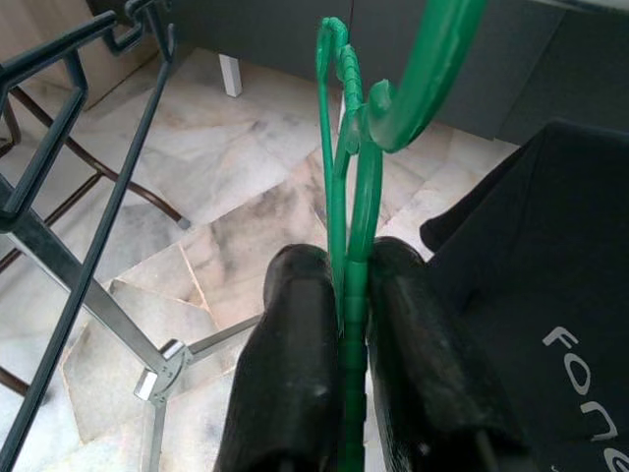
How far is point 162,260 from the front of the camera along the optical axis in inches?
36.85

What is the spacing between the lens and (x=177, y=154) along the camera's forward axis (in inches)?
43.98

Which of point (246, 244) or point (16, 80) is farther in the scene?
point (246, 244)

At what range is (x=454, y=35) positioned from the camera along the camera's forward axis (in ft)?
0.178

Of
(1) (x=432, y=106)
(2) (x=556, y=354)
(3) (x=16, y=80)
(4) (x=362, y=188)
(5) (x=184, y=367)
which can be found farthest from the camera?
(5) (x=184, y=367)

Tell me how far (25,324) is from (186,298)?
33.4cm

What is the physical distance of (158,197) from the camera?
103.6 centimetres

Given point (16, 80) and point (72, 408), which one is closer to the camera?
point (16, 80)

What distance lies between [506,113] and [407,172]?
323 mm

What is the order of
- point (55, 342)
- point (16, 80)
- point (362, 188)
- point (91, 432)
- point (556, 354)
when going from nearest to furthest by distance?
point (362, 188), point (16, 80), point (55, 342), point (556, 354), point (91, 432)

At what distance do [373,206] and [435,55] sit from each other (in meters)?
0.033

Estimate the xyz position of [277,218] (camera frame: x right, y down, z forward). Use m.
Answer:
(-0.103, -0.043, 1.015)

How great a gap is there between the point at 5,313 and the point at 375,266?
40.89 inches

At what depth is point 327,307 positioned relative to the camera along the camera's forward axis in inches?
2.69

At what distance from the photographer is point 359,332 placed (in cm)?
8.0

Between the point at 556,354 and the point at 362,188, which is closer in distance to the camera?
the point at 362,188

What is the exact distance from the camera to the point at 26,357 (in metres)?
0.802

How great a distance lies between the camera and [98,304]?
370 mm

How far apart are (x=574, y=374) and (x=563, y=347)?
0.068 feet

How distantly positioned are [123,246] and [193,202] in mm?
199

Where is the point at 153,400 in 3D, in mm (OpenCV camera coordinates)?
(-209, 210, 502)

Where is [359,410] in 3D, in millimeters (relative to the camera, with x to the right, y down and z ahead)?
(8, 34, 76)

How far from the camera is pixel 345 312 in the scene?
8.2cm
